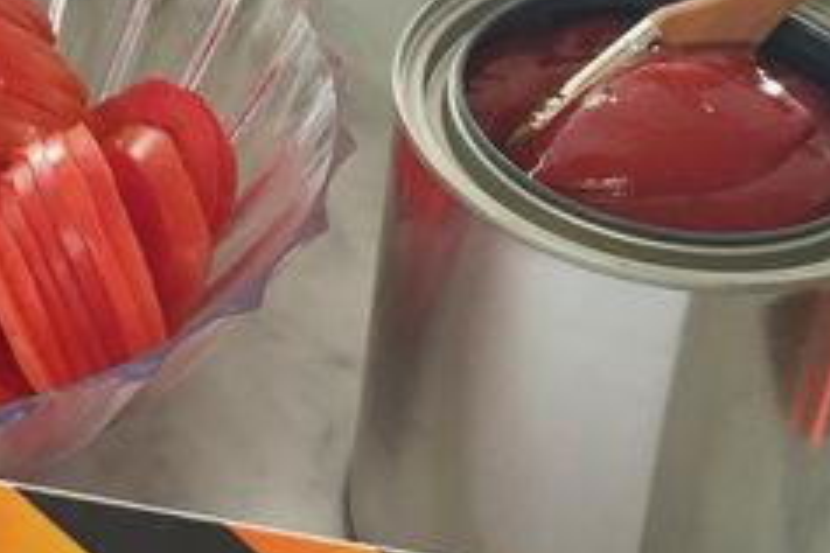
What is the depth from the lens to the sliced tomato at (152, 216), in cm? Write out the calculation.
Opposite edges: (120, 128), (190, 318)
Physical span parallel to the image plane ≈ 5.9 cm
Span in the image = √((190 − 120)² + (318 − 128)²) = 202 px
Focal length ≈ 2150 px
Distance = focal length × physical span / span in the image = 2150 × 5.9 / 202 = 62.8 cm
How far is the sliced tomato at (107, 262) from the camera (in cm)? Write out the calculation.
Opposite edges: (77, 126), (134, 361)
Physical span parallel to the image plane ≈ 6.7 cm
Span in the image = √((134 − 77)² + (361 − 126)²) = 242 px
Distance = focal length × physical span / span in the image = 2150 × 6.7 / 242 = 59.5 cm
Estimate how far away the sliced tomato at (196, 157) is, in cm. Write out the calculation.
Opposite edges: (98, 104), (231, 220)
Physical span parallel to the image plane ≈ 5.4 cm
Span in the image = √((231 − 98)² + (220 − 104)²) = 176 px
Distance = focal length × physical span / span in the image = 2150 × 5.4 / 176 = 66.0 cm
